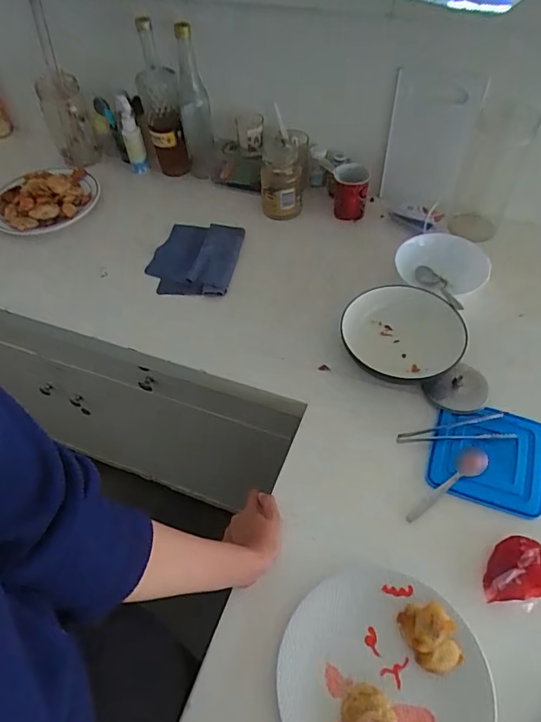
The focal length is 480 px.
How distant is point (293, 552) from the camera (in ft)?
1.82

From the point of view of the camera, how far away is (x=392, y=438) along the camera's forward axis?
63.3cm

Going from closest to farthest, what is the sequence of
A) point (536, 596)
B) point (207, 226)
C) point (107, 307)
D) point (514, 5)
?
point (536, 596)
point (514, 5)
point (107, 307)
point (207, 226)

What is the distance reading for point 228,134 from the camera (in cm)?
88.8

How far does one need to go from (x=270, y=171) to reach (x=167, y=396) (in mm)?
446

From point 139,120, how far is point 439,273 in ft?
2.08

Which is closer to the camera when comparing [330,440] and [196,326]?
[330,440]

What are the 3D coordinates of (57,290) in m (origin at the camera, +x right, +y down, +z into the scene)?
(-0.357, -0.117, 0.801)

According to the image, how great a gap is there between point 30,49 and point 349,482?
1.01 meters

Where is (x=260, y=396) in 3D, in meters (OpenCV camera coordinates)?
(-0.015, 0.053, 0.707)

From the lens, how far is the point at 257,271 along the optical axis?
0.88 meters

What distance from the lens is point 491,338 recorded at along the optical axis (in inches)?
27.32

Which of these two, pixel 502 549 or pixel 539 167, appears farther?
pixel 539 167

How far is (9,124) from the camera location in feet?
3.66

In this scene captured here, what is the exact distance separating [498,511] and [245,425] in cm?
42.8

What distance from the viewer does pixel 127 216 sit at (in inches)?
36.04

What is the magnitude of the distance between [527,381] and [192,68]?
744 mm

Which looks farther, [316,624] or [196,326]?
[196,326]

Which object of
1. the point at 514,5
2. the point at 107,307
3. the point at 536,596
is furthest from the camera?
the point at 107,307

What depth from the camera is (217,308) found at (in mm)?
794

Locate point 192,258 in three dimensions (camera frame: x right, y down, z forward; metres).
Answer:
(-0.141, -0.187, 0.869)

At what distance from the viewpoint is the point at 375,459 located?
0.62 metres

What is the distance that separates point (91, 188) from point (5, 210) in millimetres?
168
